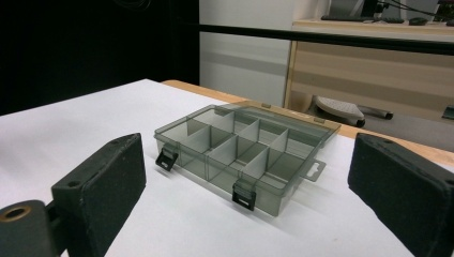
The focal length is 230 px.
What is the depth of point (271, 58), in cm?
148.4
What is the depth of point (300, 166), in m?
0.258
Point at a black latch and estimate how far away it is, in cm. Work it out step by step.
Location: (243, 196)
Edges: (232, 192), (254, 201)
Size in the image = √((254 - 232)² + (201 - 192)²) = 24 px
Real size ≈ 2.6 cm
Depth = focal length × real size / size in the image = 230 × 2.6 / 24 = 24.9 cm
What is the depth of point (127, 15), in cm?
107.9
